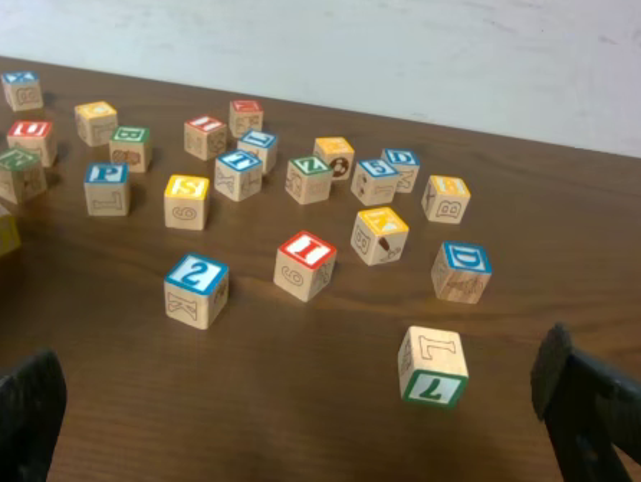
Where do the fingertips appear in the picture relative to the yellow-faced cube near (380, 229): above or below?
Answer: below
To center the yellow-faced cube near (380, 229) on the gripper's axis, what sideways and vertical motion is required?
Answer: right by 0.061 m; down by 0.077 m
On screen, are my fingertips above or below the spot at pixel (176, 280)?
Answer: below
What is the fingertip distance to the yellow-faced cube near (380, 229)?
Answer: 0.258 m
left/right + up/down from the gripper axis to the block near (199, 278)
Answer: left by 0.058 m; down by 0.076 m
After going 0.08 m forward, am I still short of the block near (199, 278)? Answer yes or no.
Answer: yes
